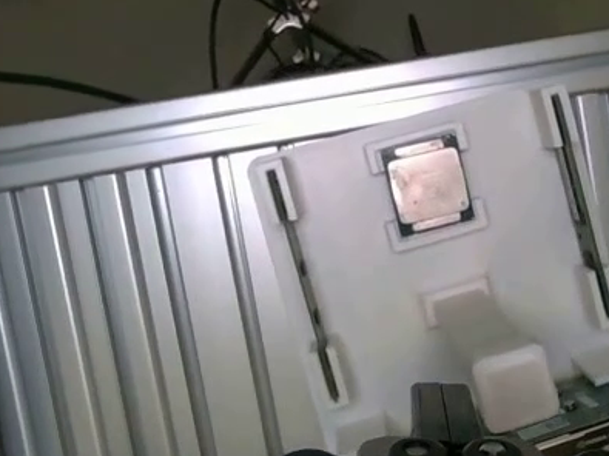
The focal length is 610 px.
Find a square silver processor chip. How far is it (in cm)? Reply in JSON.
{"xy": [430, 194], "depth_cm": 34.7}
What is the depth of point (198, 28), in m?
1.182
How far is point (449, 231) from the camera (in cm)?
35.2
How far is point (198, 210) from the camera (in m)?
0.359
